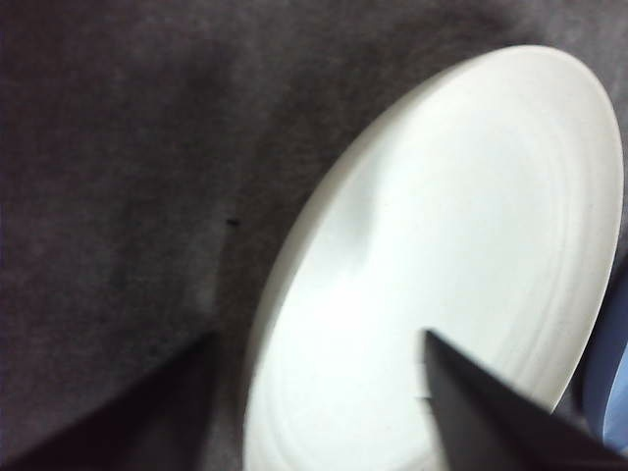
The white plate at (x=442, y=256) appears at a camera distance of 17.7 centimetres.
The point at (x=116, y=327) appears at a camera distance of 11.2 centimetres.
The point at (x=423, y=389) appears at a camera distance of 19.8 centimetres.
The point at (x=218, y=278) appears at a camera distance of 12.5 centimetres.
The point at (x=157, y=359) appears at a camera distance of 12.1 centimetres.
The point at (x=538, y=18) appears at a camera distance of 17.7 centimetres.
